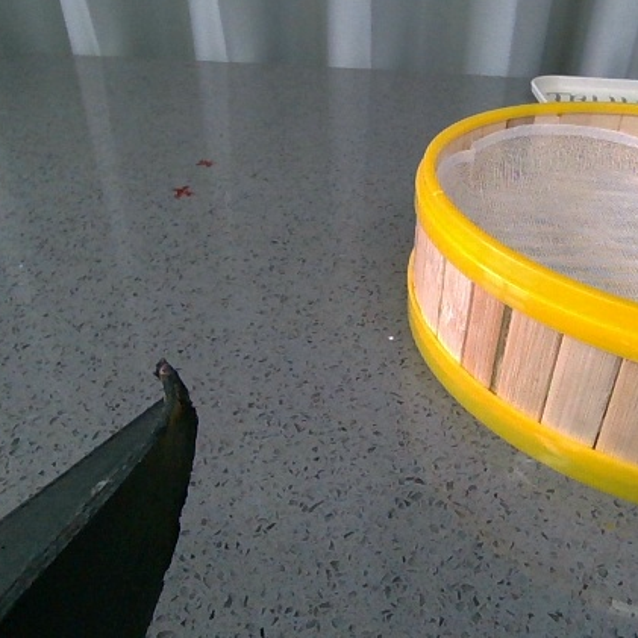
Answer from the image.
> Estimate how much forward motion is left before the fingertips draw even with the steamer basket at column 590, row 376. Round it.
6 cm.
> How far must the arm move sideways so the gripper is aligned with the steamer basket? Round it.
5 cm to the right.
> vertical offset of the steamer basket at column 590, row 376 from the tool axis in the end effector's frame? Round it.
4 cm down.
